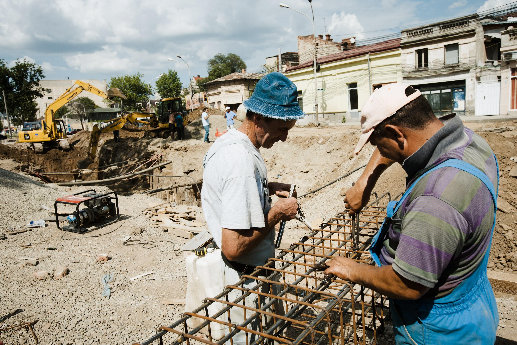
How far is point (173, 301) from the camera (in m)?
4.54
